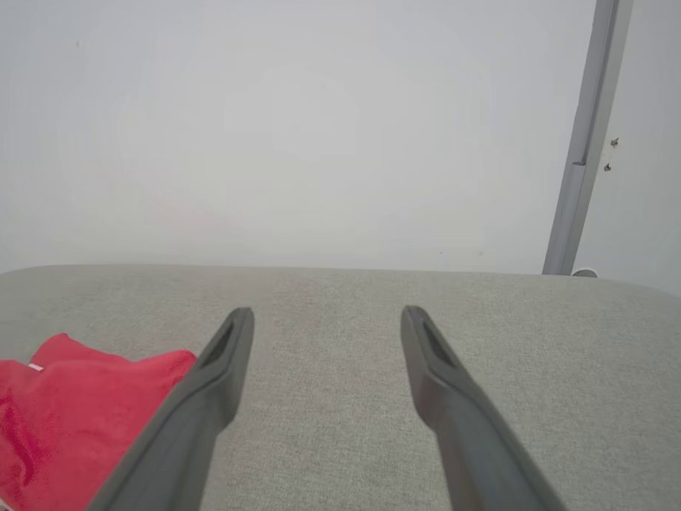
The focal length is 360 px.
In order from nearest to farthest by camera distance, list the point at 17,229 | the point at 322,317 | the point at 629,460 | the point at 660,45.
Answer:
the point at 629,460, the point at 322,317, the point at 660,45, the point at 17,229

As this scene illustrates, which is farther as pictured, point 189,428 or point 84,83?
point 84,83

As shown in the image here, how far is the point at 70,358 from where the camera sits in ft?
0.998

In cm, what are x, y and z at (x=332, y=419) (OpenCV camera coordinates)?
(-0.7, 12.6, 27.8)

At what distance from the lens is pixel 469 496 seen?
2.47 inches

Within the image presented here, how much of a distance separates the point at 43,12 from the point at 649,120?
98.2cm

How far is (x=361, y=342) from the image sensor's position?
1.152 ft

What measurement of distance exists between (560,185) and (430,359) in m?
0.608

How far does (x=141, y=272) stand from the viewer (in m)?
0.523

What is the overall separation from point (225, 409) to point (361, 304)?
330 millimetres

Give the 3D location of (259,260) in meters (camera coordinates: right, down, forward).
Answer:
(-0.159, 0.011, 0.702)

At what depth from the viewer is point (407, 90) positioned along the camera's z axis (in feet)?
1.756

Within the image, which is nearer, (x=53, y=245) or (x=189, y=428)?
(x=189, y=428)

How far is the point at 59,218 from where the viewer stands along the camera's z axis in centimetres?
70.4

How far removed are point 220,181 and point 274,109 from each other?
163 mm

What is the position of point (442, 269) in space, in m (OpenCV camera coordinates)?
(0.183, 0.026, 0.669)

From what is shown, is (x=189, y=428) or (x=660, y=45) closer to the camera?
(x=189, y=428)

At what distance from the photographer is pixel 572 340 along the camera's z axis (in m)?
0.348

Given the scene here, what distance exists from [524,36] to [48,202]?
34.66 inches

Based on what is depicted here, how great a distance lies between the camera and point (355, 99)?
54.8cm

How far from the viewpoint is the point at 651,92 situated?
22.71 inches

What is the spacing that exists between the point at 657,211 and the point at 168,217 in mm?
895

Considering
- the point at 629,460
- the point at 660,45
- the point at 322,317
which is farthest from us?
the point at 660,45
